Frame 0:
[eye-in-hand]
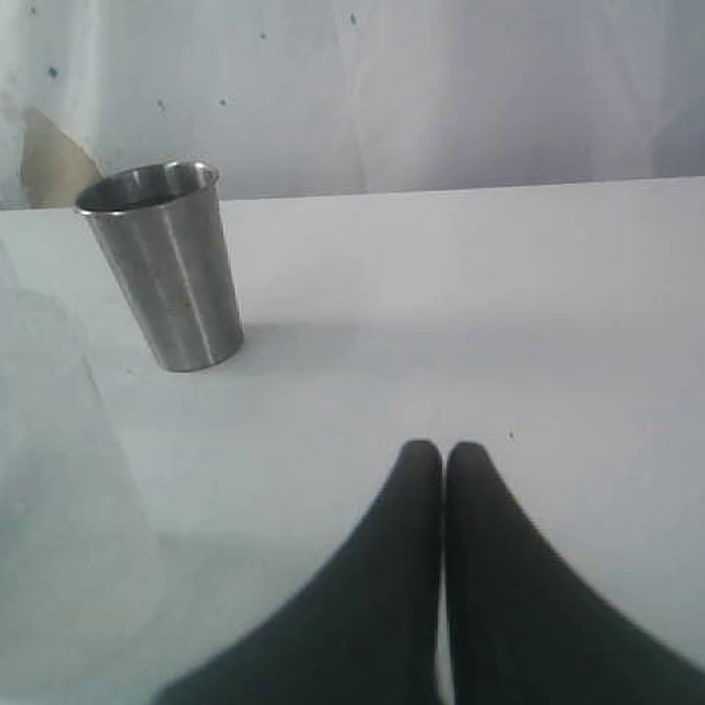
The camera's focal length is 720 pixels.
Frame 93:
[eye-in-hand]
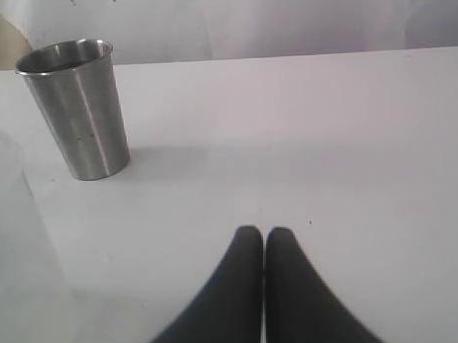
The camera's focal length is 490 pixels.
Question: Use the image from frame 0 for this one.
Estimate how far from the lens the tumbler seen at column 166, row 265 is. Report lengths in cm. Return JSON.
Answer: {"estimate_cm": 39.3}

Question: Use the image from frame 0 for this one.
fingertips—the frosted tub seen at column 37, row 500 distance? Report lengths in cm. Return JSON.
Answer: {"estimate_cm": 19.6}

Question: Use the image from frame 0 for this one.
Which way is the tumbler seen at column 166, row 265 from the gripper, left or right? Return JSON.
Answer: {"estimate": "left"}

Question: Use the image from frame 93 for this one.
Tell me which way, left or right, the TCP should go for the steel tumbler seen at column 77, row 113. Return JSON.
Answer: {"estimate": "left"}

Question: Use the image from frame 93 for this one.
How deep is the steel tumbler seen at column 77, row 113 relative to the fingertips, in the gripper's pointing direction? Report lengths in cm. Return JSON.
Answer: {"estimate_cm": 28.4}

